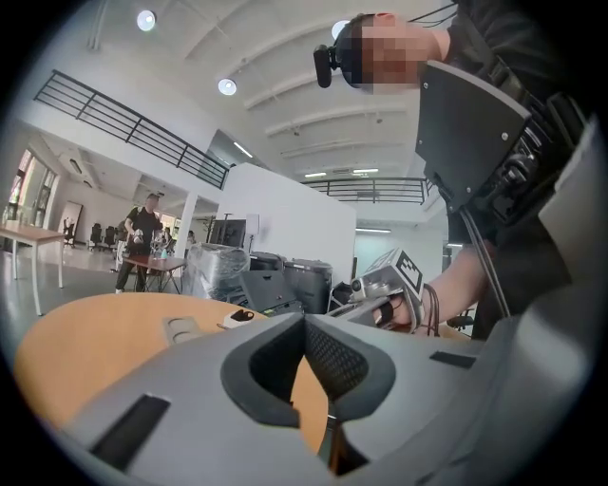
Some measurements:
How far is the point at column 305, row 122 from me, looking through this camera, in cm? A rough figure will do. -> about 520 cm
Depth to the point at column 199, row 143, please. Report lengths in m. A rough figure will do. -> about 3.87 m
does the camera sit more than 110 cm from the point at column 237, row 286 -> yes
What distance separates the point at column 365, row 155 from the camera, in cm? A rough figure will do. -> about 630 cm
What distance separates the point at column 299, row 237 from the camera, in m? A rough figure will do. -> about 3.13 m
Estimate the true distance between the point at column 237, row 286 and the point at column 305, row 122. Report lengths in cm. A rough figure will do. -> about 675 cm
